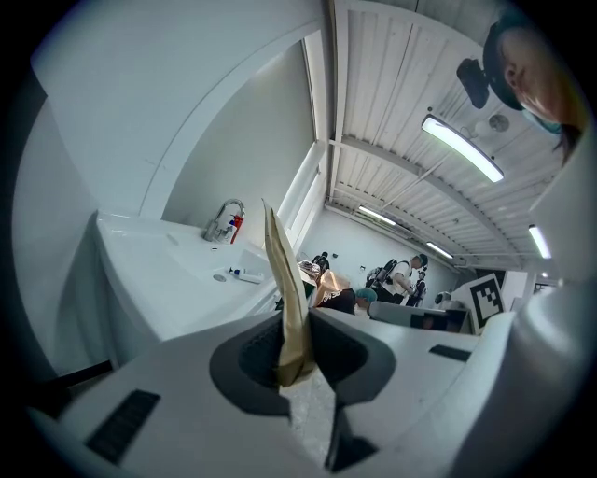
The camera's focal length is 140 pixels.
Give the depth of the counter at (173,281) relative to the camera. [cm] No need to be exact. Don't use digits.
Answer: twenty-nine centimetres
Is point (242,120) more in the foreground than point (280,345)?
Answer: no
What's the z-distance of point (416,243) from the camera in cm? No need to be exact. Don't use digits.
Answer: three hundred ninety centimetres
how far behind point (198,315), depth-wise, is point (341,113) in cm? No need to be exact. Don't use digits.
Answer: one hundred sixteen centimetres
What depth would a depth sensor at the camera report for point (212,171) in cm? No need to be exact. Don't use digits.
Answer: seventy-two centimetres
